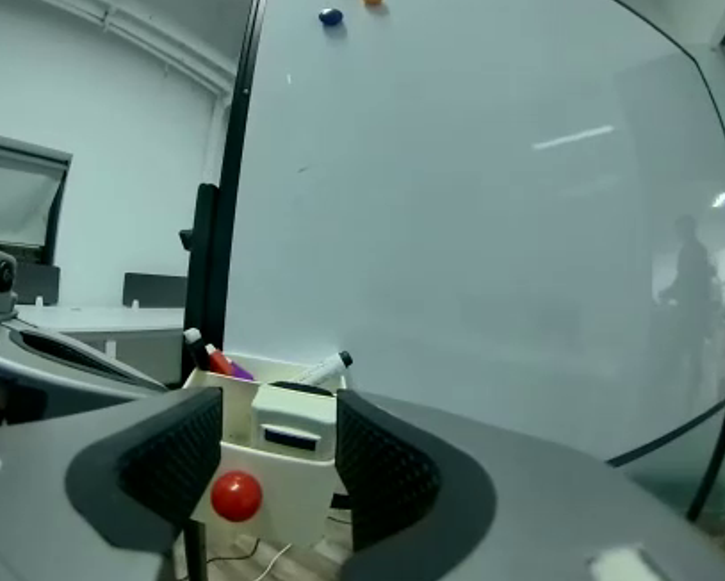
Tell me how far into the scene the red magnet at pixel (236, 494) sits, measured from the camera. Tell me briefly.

Depth: 12.4 cm.

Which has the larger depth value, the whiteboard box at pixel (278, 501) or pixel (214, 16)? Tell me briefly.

Pixel (214, 16), I'd say.

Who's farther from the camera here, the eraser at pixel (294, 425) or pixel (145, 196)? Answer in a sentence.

The more distant is pixel (145, 196).

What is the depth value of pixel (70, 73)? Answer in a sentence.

It's about 77.7 cm away.

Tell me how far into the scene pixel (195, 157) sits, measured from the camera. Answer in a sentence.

Its depth is about 181.6 cm.

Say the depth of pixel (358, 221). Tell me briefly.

Looks like 24.6 cm.

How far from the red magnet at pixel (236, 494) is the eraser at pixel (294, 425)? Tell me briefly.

5.4 cm

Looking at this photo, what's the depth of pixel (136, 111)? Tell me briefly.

Somewhere near 129.9 cm.

